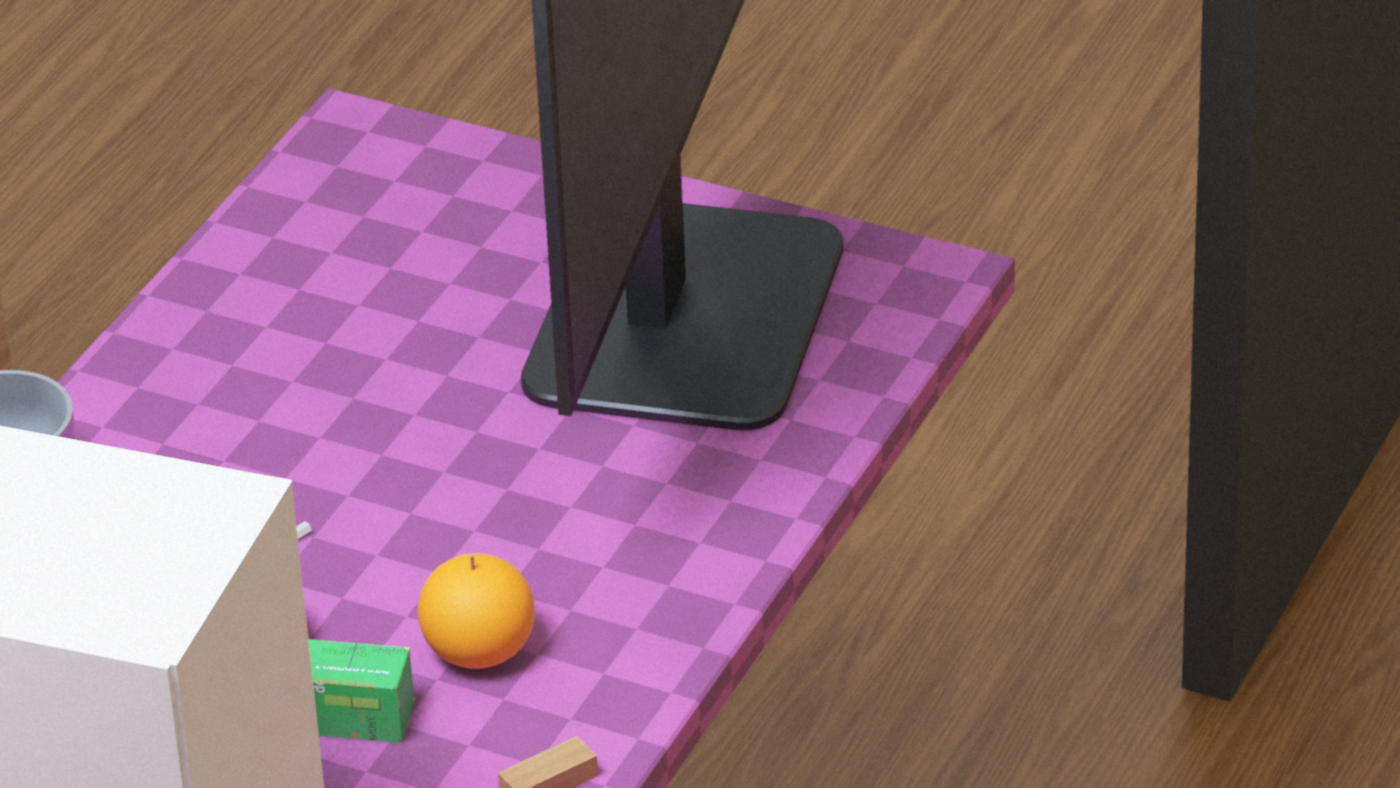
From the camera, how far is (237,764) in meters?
2.712

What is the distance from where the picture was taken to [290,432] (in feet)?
10.520

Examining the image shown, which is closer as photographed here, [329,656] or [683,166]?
[329,656]

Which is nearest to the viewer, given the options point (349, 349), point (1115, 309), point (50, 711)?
point (50, 711)

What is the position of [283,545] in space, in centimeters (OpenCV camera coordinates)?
(-22.0, 8.0, 272.2)

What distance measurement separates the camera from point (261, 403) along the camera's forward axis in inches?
127.21

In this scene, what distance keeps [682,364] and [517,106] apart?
183.2cm

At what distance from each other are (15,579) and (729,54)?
8.211 ft

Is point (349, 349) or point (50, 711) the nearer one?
point (50, 711)

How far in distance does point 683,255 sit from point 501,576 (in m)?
0.367

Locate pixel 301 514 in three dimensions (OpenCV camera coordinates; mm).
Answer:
(-243, 74, 3142)

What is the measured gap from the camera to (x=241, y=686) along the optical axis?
106.22 inches

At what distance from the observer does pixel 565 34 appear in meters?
2.869

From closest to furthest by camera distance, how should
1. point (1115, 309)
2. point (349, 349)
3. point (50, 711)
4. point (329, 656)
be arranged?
point (50, 711)
point (329, 656)
point (349, 349)
point (1115, 309)

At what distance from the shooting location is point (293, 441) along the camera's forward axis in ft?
10.496

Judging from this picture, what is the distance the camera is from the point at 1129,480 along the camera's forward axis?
454.3cm

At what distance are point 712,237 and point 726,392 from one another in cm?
16.5

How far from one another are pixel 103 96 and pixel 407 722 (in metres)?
2.188

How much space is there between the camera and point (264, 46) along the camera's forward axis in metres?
5.136

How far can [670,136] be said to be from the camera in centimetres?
316.3

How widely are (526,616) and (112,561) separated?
0.389 meters

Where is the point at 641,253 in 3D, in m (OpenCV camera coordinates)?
(-0.037, -0.088, 3.229)

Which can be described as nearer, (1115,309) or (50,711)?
(50,711)
